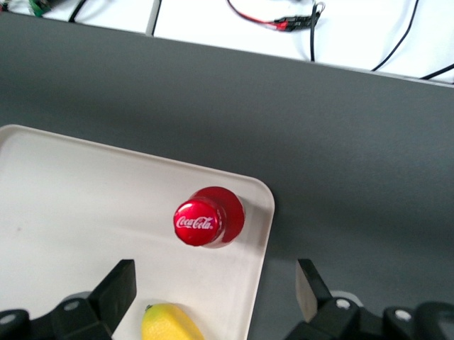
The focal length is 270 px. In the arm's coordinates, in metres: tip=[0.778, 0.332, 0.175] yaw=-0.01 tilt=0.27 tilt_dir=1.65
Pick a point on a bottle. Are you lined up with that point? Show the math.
Bottle: pixel (208, 221)
Going straight down, the gripper lands at: (221, 247)
Error right in the image ≈ -0.003 m
Error up in the image ≈ 0.024 m
Image right, in the arm's axes = (cos(yaw), sin(yaw)) = (cos(-0.01), sin(-0.01)) = (1.000, -0.010)
Image up, in the arm's axes = (-sin(yaw), cos(yaw)) = (0.010, 1.000)
Move = error right × image right + error up × image up = -0.003 × (1.000, -0.010) + 0.024 × (0.010, 1.000) = (-0.003, 0.024) m
Goal = tip + move = (0.778, 0.332) + (-0.003, 0.024) = (0.775, 0.356) m
Length of the move = √((-0.003)² + 0.024²) = 0.024 m
Lined up (within 0.02 m)? 0.024 ≥ 0.02, so no
